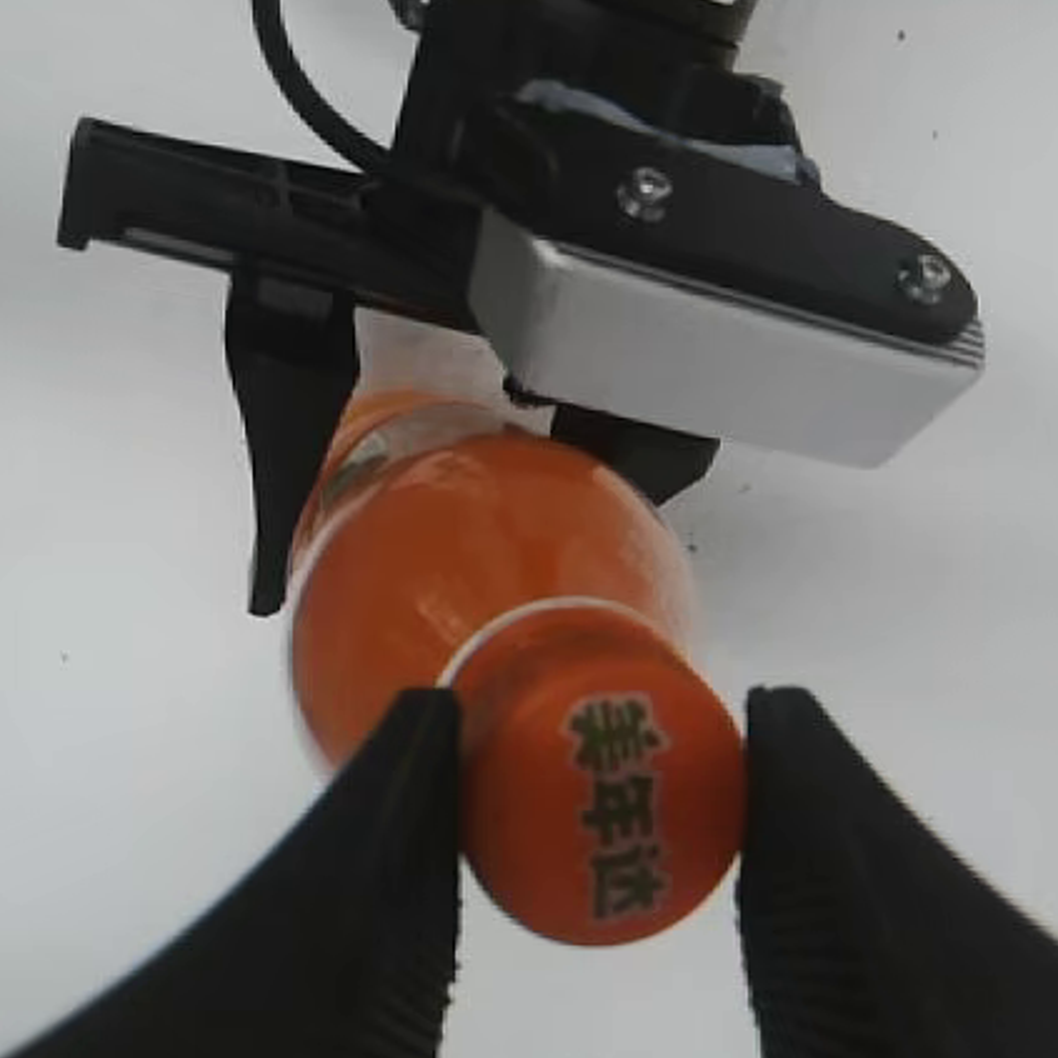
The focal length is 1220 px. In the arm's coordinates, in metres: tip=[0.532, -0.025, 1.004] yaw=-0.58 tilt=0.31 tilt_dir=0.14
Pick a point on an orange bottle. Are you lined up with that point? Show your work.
Orange bottle: pixel (476, 559)
Where the gripper would land: (607, 782)
Gap right in the picture ≈ -0.002 m
Gap up in the picture ≈ 0.007 m
Picture right, in the arm's axes = (cos(yaw), sin(yaw)) = (cos(-0.58), sin(-0.58)) = (0.836, -0.548)
Picture up, in the arm's axes = (-sin(yaw), cos(yaw)) = (0.548, 0.836)
Move = gap right × picture right + gap up × picture up = -0.002 × (0.836, -0.548) + 0.007 × (0.548, 0.836) = (0.002, 0.007) m
Target = tip + move = (0.532, -0.025) + (0.002, 0.007) = (0.534, -0.018) m
Length of the move = √(0.002² + 0.007²) = 0.007 m
Lined up (within 0.02 m)? 0.007 < 0.02, so yes
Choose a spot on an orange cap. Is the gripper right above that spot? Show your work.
Orange cap: pixel (604, 764)
Where the gripper would land: (607, 782)
Gap right in the picture ≈ -0.001 m
Gap up in the picture ≈ 0.003 m
Picture right, in the arm's axes = (cos(yaw), sin(yaw)) = (cos(-0.58), sin(-0.58)) = (0.836, -0.548)
Picture up, in the arm's axes = (-sin(yaw), cos(yaw)) = (0.548, 0.836)
Move = gap right × picture right + gap up × picture up = -0.001 × (0.836, -0.548) + 0.003 × (0.548, 0.836) = (0.001, 0.003) m
Target = tip + move = (0.532, -0.025) + (0.001, 0.003) = (0.533, -0.022) m
Length of the move = √(0.001² + 0.003²) = 0.003 m
Lined up (within 0.02 m)? 0.003 < 0.02, so yes
